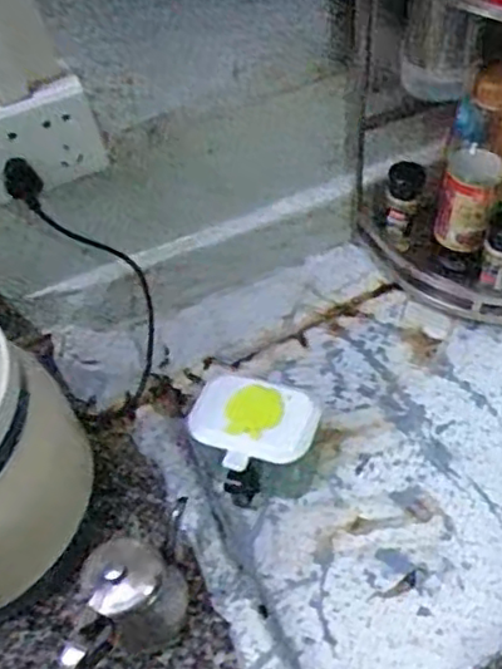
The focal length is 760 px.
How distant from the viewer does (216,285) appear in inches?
35.23

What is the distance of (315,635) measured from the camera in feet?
2.13

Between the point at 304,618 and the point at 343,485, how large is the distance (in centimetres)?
13.4

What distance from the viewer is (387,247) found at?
2.889 feet

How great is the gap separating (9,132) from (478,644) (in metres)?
0.58

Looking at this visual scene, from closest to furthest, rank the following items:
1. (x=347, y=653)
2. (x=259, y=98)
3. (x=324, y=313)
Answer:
(x=347, y=653) < (x=259, y=98) < (x=324, y=313)

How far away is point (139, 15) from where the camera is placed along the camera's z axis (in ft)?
2.19

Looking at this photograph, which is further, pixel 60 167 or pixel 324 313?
pixel 324 313

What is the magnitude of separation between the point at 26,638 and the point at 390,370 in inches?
16.94

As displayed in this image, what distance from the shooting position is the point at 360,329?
2.784 feet

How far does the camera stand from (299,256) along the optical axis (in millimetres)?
904

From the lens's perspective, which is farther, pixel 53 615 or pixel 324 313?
pixel 324 313

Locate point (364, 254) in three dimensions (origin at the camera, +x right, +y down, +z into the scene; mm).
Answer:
(136, -94, 895)

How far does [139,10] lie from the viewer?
66.2 centimetres

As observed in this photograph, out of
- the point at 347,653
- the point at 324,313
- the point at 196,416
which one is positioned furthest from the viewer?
the point at 324,313

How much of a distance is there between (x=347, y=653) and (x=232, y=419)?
225 mm

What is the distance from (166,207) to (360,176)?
21.8cm

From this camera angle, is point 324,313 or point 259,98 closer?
point 259,98

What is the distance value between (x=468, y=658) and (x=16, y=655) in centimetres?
38.2

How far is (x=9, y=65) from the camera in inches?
25.41

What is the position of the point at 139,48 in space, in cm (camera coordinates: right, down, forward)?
(-9.3, -24.6, 68.5)

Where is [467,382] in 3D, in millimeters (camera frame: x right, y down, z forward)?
(231, 51, 790)

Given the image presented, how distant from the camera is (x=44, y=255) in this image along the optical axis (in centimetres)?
78.9
